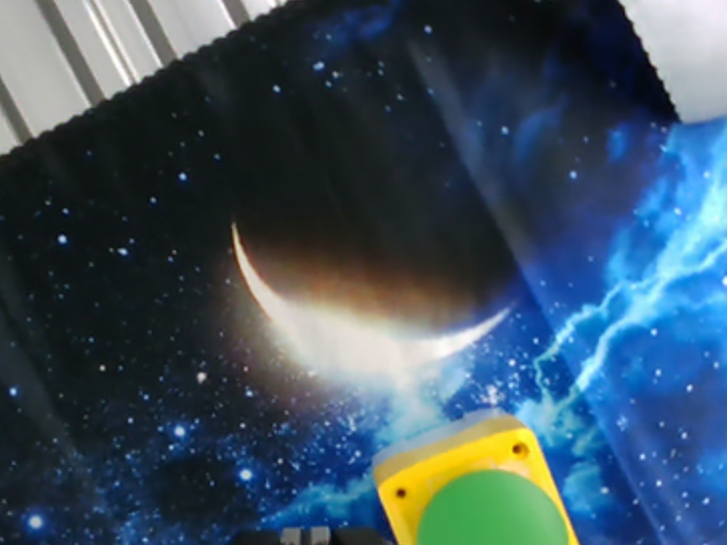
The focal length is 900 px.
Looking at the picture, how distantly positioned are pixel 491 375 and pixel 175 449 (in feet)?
0.52

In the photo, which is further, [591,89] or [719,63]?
[591,89]

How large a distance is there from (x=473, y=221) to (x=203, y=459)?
17.6 cm

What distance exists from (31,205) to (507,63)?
239 millimetres

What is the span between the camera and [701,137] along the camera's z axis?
0.45 meters

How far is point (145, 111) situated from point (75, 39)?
0.158ft

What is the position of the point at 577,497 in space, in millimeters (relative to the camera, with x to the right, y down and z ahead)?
(104, 110, 443)

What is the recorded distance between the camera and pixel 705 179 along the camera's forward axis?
446 mm

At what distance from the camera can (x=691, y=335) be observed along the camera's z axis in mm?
446

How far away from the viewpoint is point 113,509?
43.4cm

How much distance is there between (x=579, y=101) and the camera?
0.44m

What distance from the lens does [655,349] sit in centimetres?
44.5

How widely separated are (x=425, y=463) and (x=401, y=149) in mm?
153

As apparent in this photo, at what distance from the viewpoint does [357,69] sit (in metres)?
0.44

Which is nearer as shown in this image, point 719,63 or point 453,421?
point 719,63

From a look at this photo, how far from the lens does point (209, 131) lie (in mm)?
436

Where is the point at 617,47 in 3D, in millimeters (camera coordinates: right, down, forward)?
(120, -107, 444)

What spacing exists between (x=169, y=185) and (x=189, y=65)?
0.06m

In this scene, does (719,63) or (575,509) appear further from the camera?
(575,509)

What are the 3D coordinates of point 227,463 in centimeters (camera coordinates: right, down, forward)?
(-6.7, 9.4, 43.7)

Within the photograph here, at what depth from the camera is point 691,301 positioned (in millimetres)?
446
